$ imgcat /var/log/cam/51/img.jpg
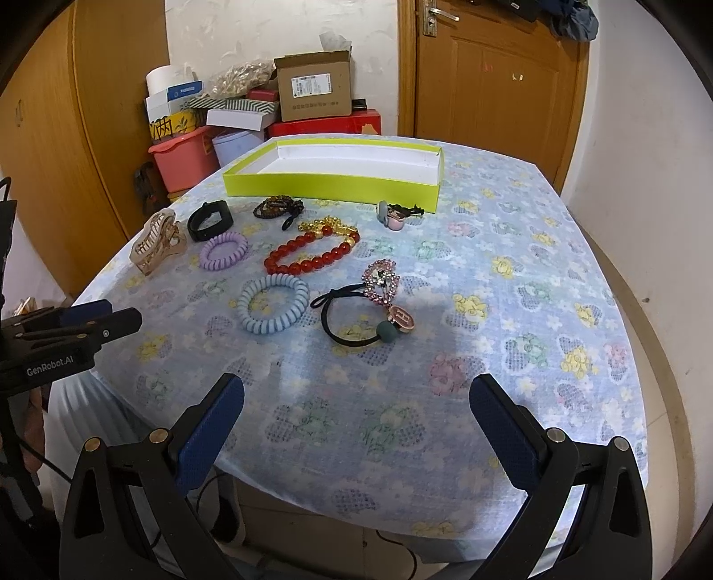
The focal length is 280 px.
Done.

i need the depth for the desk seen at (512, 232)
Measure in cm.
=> 25.0 cm or so.
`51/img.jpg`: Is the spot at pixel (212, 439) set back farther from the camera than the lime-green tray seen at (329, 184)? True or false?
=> false
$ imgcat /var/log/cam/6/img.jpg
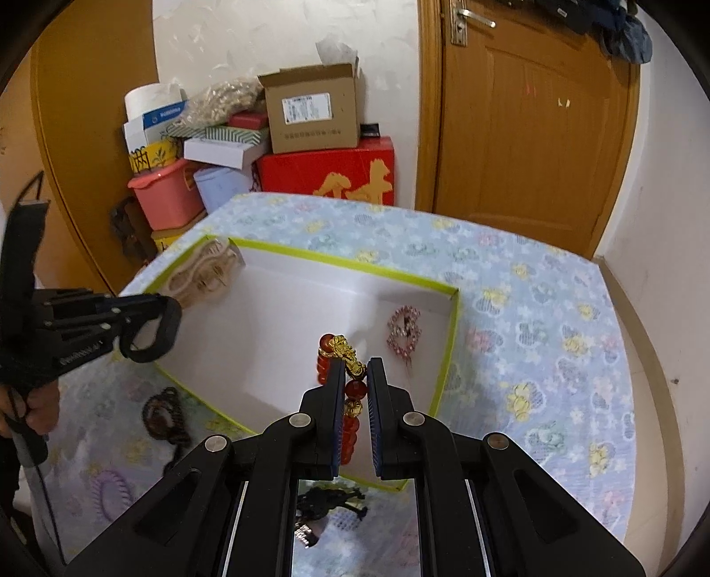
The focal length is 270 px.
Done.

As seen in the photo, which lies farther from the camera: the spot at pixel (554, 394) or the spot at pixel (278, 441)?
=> The spot at pixel (554, 394), by depth.
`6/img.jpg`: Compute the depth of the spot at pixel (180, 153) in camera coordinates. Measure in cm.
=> Somewhere near 64.1 cm.
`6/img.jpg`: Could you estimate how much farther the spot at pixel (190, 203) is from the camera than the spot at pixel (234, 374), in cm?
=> 53.5 cm more distance.
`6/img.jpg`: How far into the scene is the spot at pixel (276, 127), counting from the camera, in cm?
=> Depth: 62.6 cm.
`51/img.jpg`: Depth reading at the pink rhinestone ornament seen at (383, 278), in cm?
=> Around 20.2 cm.
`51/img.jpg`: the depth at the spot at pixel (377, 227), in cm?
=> The camera is 25.6 cm from the spot at pixel (377, 227).
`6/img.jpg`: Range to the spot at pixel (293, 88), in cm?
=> Roughly 54.2 cm from the viewpoint.
